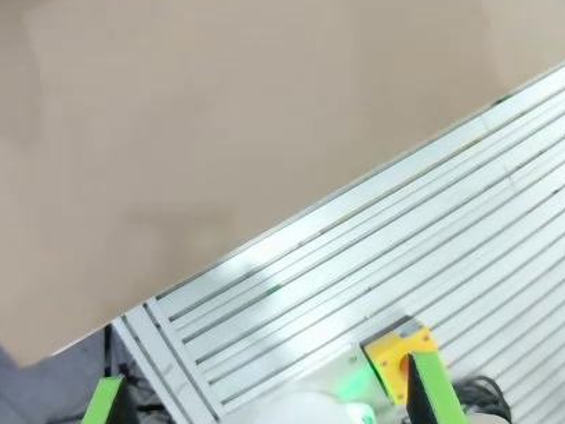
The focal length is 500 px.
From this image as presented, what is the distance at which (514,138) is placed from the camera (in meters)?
0.627

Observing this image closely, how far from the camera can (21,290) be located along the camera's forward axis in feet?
1.325

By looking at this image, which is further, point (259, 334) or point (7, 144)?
point (259, 334)

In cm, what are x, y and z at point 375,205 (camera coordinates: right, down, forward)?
(11.2, -0.9, 59.9)

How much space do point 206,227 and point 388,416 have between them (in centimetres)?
35.5

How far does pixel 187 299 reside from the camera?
0.567 meters

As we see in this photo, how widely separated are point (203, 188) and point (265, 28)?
156mm

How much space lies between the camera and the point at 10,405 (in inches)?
49.19

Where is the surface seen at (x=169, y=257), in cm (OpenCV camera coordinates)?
(-9.8, 3.9, 42.6)

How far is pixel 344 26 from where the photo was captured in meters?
0.446

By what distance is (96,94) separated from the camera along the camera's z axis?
0.412 metres

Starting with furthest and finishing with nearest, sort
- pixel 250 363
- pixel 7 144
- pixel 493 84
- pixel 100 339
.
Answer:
pixel 100 339
pixel 250 363
pixel 493 84
pixel 7 144

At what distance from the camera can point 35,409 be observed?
1.260 m

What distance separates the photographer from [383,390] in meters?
0.592

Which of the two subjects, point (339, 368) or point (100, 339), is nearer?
point (339, 368)

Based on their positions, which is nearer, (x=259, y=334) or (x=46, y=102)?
(x=46, y=102)

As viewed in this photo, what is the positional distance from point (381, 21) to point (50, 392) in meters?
1.318

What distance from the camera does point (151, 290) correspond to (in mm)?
424

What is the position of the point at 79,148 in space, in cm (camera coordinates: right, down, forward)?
(-17.7, -5.7, 41.1)

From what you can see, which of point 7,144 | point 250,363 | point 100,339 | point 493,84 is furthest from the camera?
point 100,339

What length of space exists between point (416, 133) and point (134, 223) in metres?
0.271

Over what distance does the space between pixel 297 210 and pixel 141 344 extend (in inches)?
10.42

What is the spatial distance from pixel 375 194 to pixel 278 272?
5.90 inches
